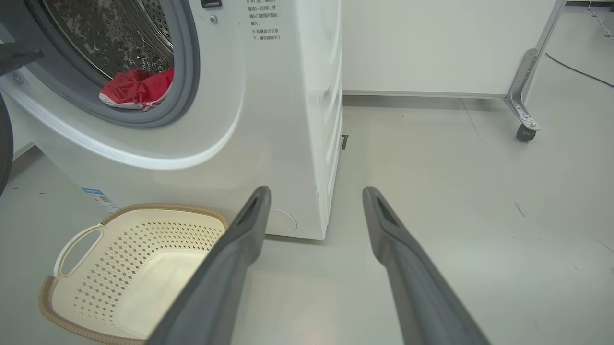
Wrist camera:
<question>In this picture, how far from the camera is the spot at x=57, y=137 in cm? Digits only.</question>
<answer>41</answer>
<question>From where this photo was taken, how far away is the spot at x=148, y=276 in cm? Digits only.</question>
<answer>50</answer>
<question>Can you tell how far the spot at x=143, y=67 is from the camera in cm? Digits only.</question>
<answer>57</answer>
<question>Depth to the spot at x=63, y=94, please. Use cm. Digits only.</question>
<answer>36</answer>
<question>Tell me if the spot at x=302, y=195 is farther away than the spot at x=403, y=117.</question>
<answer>no</answer>
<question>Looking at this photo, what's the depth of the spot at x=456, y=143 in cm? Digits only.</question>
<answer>74</answer>
